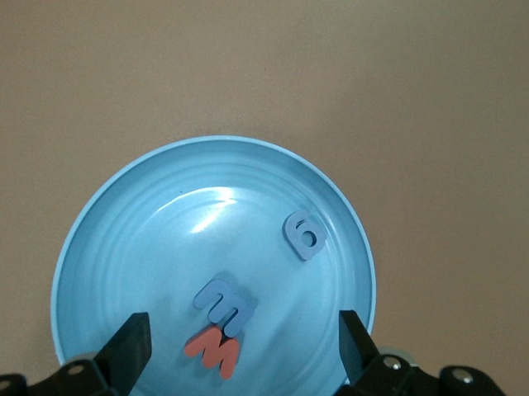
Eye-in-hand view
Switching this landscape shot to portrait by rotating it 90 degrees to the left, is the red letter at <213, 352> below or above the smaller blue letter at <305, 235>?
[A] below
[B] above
[A] below

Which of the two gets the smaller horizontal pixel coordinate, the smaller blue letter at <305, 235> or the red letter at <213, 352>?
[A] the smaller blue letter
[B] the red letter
[B] the red letter

